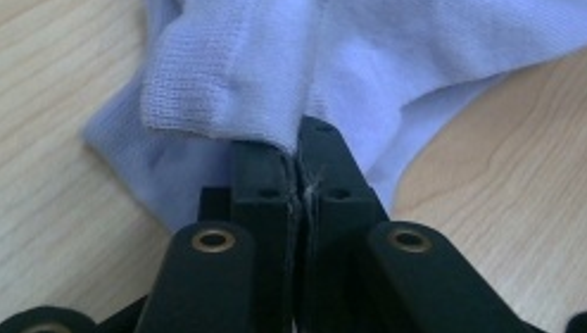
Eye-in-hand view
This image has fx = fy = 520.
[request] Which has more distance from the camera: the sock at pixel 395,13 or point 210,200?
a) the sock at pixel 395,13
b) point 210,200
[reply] a
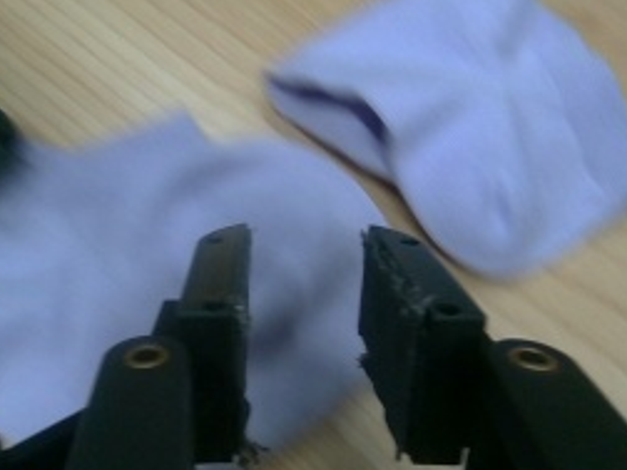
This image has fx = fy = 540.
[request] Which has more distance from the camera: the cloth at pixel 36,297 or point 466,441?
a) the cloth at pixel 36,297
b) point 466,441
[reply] a
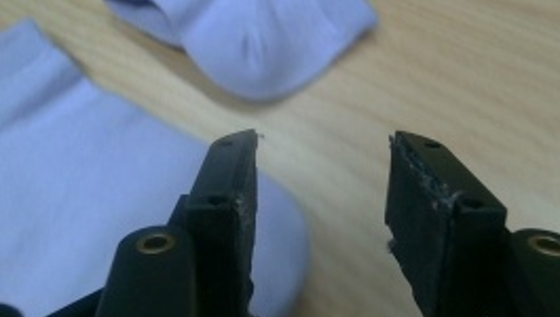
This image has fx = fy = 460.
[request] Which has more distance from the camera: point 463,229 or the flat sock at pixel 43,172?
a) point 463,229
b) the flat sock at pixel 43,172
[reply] b
